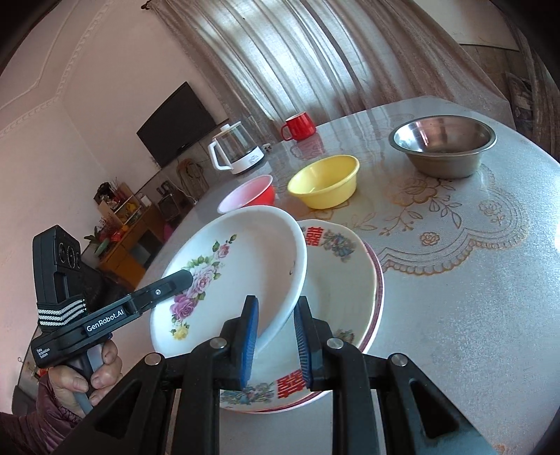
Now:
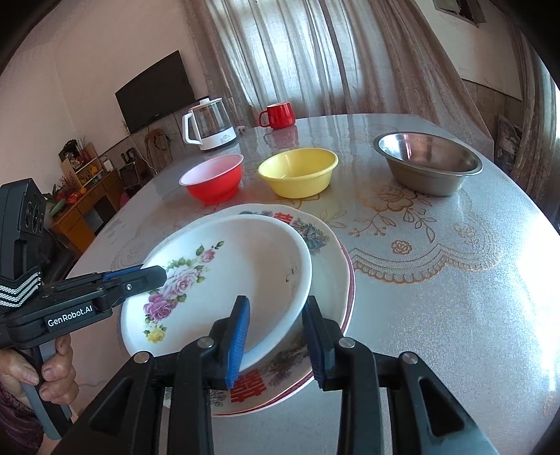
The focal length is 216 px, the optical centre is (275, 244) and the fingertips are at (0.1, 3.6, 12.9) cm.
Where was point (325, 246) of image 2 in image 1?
[354, 252]
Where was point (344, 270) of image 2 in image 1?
[370, 271]
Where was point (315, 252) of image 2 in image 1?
[346, 258]
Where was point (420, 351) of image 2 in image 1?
[453, 339]
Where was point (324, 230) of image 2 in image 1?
[351, 236]
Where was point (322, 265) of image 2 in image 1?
[353, 270]
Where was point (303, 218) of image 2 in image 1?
[332, 229]
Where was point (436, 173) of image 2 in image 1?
[452, 156]
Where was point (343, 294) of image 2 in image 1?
[370, 295]
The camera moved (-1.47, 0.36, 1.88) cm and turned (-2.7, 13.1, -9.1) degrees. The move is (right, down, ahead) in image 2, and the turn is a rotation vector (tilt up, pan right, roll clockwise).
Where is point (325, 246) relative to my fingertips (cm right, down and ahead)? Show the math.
Match in image 1: (354, 252)
Lens distortion: too large to triangulate
Estimated depth: about 16.2 cm
Right of the camera: about 3.9 cm
Down from the camera: about 0.1 cm
From the fingertips = (right, down, depth) - fingertips = (3.9, 0.1, 16.2) - (0.1, 3.6, 12.9) = (3.8, -3.5, 3.3) cm
Would closing now pinch that exact spot? no
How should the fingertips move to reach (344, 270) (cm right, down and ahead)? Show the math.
Match in image 1: (370, 271)
Lens distortion: too large to triangulate
Estimated depth: about 13.9 cm
Right of the camera: about 4.7 cm
Down from the camera: about 1.7 cm
From the fingertips = (right, down, depth) - fingertips = (4.7, 1.7, 13.9) - (0.1, 3.6, 12.9) = (4.6, -1.9, 1.0) cm
Would closing now pinch that exact spot? maybe
